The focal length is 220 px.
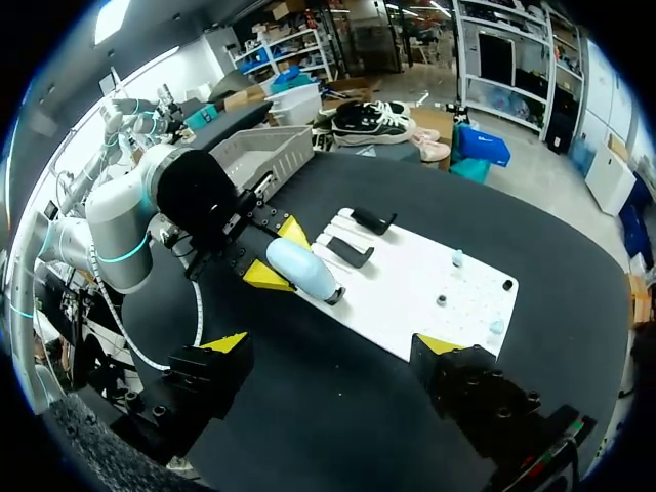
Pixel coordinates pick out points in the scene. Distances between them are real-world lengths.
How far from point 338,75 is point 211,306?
3.755 m

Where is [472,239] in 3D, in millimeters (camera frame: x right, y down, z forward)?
(207, -27, 273)

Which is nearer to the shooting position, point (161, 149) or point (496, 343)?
point (161, 149)

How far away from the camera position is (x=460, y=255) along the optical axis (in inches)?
9.09

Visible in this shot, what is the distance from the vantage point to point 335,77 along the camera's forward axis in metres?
2.566

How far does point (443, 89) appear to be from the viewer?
2389mm

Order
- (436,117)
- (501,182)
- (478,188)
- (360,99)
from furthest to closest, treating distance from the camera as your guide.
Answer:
(360,99), (501,182), (436,117), (478,188)

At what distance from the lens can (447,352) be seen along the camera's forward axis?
0.074m

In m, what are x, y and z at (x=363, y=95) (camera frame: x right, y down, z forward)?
(0.363, -1.903, 2.010)

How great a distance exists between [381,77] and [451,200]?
4531 millimetres

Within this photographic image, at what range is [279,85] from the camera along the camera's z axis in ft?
6.184

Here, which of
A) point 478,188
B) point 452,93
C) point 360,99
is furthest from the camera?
point 452,93

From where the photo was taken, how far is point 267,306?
0.983 ft

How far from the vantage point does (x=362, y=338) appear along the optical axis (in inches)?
9.60

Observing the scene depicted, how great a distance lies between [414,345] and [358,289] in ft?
0.582

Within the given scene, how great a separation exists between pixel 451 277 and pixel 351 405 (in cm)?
19.8

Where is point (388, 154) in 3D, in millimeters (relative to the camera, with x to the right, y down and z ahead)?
(185, -339, 636)

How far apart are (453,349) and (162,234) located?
30.0 cm

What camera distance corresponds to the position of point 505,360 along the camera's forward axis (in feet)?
0.574

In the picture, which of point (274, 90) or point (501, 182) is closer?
point (501, 182)

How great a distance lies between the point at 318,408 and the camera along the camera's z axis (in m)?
0.209

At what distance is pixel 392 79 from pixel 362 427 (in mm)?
4661
